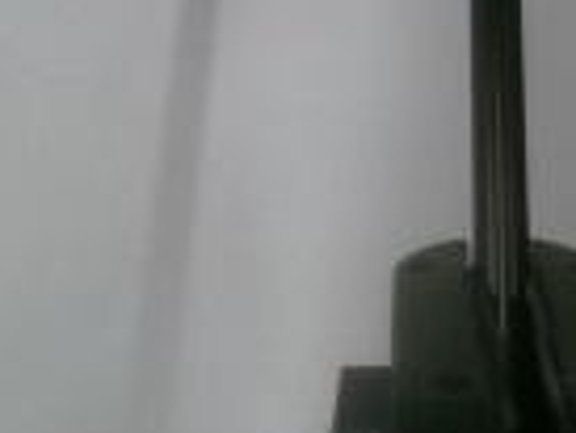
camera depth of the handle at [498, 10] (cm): 9.6
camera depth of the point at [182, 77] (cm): 17.1
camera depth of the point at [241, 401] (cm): 15.5
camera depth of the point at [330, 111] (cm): 16.9
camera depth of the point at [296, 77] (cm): 17.1
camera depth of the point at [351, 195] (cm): 16.5
